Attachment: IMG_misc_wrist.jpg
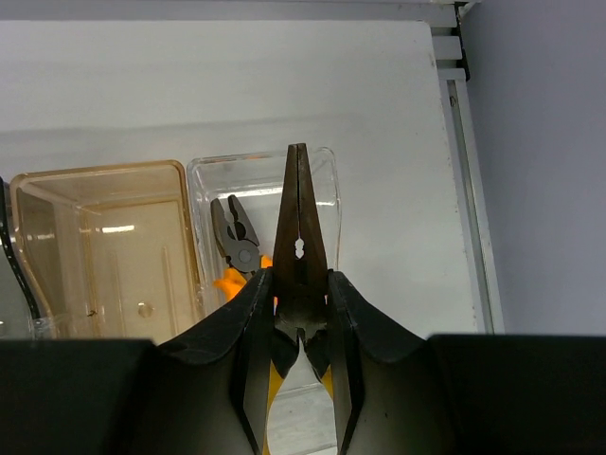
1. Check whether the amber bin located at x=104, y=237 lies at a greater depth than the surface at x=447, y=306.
no
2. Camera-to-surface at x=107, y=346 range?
3.4 centimeters from the camera.
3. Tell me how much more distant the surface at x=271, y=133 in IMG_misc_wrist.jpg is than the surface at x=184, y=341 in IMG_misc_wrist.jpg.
My estimate is 19.0 centimeters.
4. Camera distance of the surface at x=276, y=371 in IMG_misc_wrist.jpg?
About 14.9 centimeters.
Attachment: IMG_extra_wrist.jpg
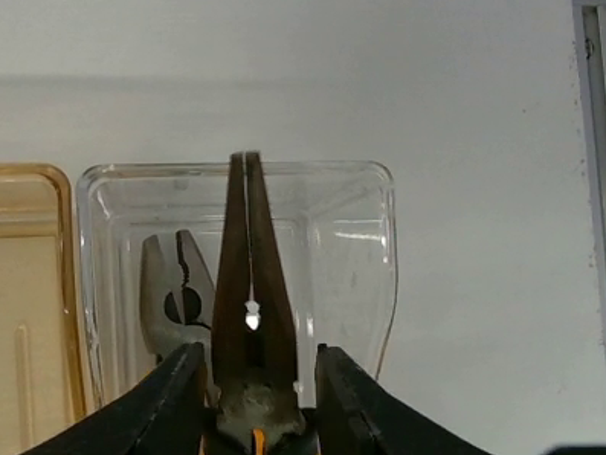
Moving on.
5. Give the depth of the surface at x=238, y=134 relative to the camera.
About 21.8 centimeters.
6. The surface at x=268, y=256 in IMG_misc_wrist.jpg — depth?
The surface at x=268, y=256 in IMG_misc_wrist.jpg sits about 25.7 centimeters away.
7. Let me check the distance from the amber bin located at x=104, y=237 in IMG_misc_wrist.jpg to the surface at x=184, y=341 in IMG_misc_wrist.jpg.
Around 18.8 centimeters.
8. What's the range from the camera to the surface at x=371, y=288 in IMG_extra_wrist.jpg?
Approximately 22.6 centimeters.
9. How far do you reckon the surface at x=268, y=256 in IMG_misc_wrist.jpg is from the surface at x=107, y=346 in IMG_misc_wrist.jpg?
Looks like 22.3 centimeters.
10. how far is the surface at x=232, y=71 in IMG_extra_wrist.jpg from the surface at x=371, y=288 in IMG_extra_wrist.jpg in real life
About 9.4 centimeters, straight-line.
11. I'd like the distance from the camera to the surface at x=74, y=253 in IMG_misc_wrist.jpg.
Roughly 22.7 centimeters from the viewpoint.
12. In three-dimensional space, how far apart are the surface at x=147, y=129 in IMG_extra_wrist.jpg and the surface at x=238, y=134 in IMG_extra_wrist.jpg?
Somewhere around 3.2 centimeters.
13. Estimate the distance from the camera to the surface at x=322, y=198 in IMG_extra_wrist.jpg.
About 22.4 centimeters from the camera.
